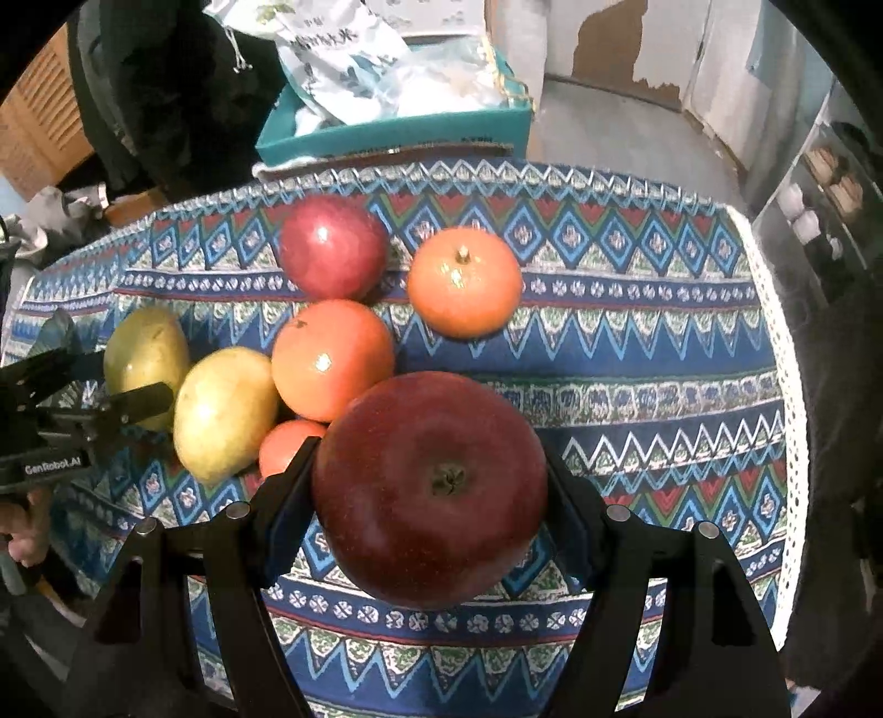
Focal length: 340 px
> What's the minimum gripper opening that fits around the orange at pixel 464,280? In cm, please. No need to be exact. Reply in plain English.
The span of the orange at pixel 464,280 from edge to edge is 6 centimeters.
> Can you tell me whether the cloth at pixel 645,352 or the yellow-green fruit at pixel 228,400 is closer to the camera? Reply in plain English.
Depth-wise, of the cloth at pixel 645,352 and the yellow-green fruit at pixel 228,400, the nearer is the yellow-green fruit.
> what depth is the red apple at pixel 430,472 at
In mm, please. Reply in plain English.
The red apple at pixel 430,472 is at a depth of 72 millimeters.
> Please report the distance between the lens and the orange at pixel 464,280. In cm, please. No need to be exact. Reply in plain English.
Looking through the camera, the orange at pixel 464,280 is about 17 centimeters away.
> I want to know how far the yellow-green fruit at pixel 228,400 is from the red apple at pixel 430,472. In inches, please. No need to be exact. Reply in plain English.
The yellow-green fruit at pixel 228,400 and the red apple at pixel 430,472 sit about 5 inches from each other.
